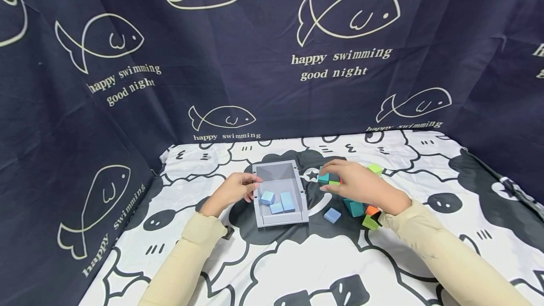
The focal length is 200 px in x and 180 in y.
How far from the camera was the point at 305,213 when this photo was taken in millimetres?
468

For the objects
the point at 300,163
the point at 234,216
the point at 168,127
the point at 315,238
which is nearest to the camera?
the point at 315,238

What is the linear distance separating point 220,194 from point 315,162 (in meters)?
0.353

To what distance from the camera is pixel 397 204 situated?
33.7 cm

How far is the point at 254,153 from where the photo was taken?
2.359ft

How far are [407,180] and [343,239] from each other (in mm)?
286

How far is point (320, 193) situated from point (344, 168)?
7.36 inches

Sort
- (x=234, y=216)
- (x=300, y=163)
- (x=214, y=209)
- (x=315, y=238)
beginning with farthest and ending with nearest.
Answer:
(x=300, y=163), (x=234, y=216), (x=315, y=238), (x=214, y=209)

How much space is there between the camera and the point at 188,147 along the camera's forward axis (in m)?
0.781

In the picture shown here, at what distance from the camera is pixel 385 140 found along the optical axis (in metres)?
0.708

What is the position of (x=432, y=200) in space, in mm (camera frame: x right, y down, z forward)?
(419, 135, 508)

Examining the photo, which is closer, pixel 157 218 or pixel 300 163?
pixel 157 218

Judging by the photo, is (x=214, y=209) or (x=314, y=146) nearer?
(x=214, y=209)

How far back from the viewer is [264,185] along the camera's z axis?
60.0cm

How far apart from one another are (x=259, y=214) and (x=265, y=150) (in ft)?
1.002

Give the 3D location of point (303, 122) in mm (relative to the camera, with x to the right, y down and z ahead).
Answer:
(125, -115, 686)

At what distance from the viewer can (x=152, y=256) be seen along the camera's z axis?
0.463 meters

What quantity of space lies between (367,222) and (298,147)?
34.2 centimetres

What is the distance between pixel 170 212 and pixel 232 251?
8.76 inches

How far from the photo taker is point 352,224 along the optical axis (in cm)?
47.7

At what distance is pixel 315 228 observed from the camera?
0.481 meters

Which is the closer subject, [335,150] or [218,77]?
[218,77]

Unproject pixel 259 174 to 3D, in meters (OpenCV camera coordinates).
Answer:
(-0.023, 0.068, 0.574)
